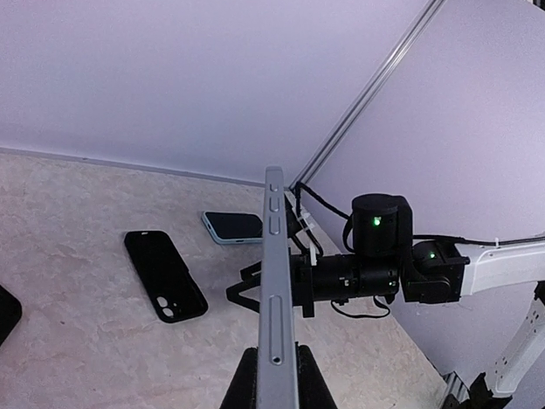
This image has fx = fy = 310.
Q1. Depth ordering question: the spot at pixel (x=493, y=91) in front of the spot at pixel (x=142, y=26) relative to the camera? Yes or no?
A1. no

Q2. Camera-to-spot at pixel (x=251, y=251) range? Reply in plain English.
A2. In camera coordinates, the spot at pixel (x=251, y=251) has a depth of 22.9 in.

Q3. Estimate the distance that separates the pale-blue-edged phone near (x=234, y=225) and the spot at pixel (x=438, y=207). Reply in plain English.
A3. The 3D distance between the pale-blue-edged phone near (x=234, y=225) and the spot at pixel (x=438, y=207) comes to 20.4 in.

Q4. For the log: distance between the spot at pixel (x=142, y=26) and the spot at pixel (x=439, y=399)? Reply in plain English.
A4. From the spot at pixel (x=142, y=26) to the spot at pixel (x=439, y=399) it is 36.4 in.

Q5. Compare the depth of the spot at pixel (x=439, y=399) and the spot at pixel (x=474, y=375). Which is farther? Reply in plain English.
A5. Seen from the camera, of the spot at pixel (x=439, y=399) and the spot at pixel (x=474, y=375) the further one is the spot at pixel (x=474, y=375).

